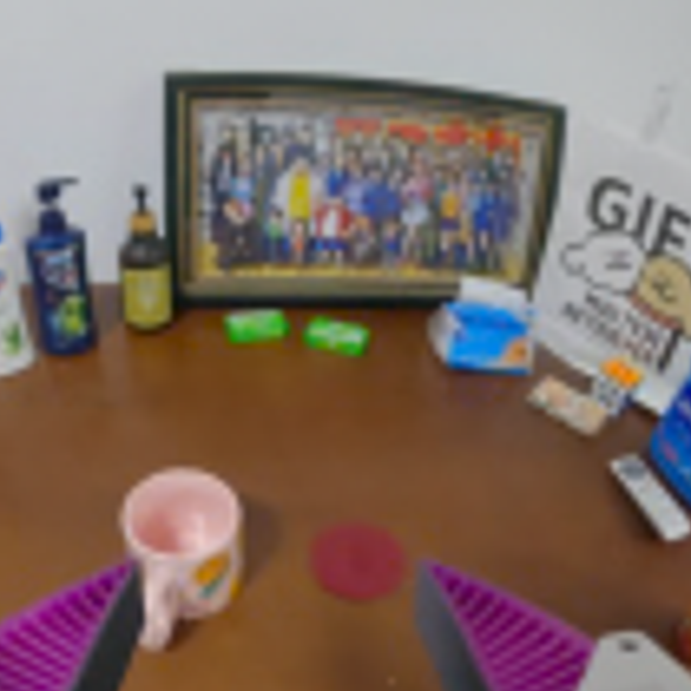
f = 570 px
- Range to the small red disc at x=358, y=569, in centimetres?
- The small red disc at x=358, y=569 sits about 51.6 centimetres away.
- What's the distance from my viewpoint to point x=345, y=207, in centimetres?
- It's about 85.6 centimetres away.
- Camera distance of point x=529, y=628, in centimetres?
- It's 10.9 centimetres away.
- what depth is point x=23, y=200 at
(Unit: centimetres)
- The camera is 79.2 centimetres from point x=23, y=200.
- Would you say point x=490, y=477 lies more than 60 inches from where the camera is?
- No.
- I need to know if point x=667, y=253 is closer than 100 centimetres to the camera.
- Yes.
